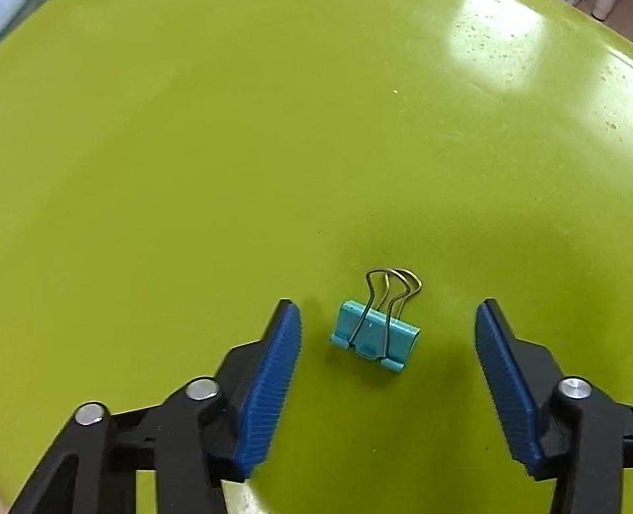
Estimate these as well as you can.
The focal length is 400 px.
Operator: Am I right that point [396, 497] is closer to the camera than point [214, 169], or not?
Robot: Yes.
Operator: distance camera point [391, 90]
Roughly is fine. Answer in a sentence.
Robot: Point [391, 90] has a depth from the camera of 167 mm.
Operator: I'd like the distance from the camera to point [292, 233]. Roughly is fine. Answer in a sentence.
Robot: In camera coordinates, point [292, 233] has a depth of 148 mm.
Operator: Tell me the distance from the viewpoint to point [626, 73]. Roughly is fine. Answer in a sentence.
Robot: The camera's distance to point [626, 73] comes out to 161 mm.
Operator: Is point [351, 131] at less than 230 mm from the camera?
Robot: Yes.
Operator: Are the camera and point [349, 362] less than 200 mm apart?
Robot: Yes.
